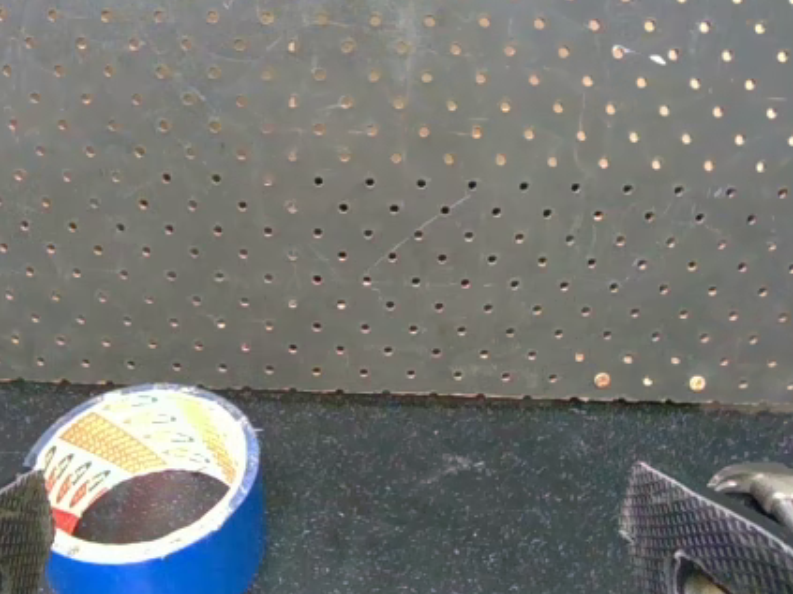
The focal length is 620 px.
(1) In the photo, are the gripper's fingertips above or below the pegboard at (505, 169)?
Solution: Below.
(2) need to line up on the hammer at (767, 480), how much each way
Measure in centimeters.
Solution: 18 cm right, then 13 cm down.
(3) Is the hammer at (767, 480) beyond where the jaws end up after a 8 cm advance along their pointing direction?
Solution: Yes.
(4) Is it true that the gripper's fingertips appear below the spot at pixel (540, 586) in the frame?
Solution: No.
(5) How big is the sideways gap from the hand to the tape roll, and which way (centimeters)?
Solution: 9 cm left.
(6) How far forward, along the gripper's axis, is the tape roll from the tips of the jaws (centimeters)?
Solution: About 14 cm.
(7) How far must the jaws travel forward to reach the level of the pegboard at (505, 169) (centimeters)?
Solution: About 22 cm.
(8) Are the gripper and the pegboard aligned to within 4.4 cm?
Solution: No.
